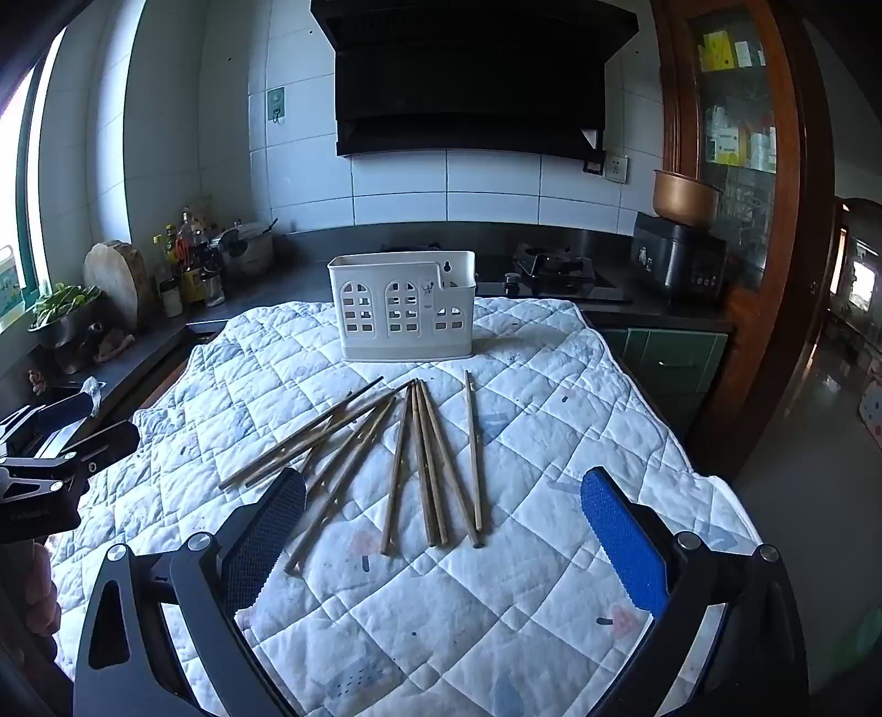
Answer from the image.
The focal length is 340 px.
(1) For a two-finger grasp, how wide is the white plastic utensil caddy seen at (x=402, y=304) in metres? Tell me briefly.
Solution: My estimate is 0.188m.
